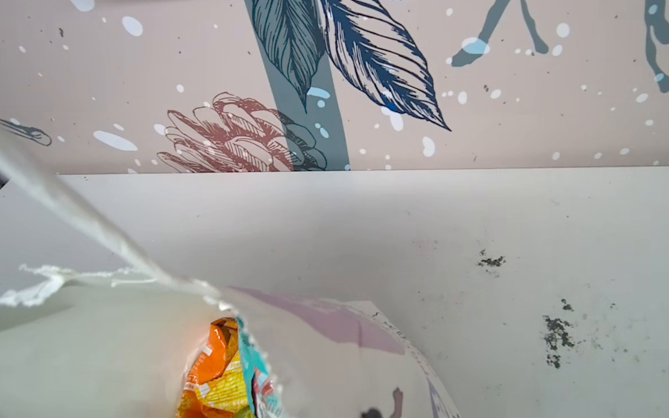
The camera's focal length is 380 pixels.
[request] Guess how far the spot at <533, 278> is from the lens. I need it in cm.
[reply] 38.3
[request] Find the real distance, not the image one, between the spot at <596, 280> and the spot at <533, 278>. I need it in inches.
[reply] 2.3
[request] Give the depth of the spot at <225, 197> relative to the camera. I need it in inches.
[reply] 21.9
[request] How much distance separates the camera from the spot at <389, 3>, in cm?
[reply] 40.6
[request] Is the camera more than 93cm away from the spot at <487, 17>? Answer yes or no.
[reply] no
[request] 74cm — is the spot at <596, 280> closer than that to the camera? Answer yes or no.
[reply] yes
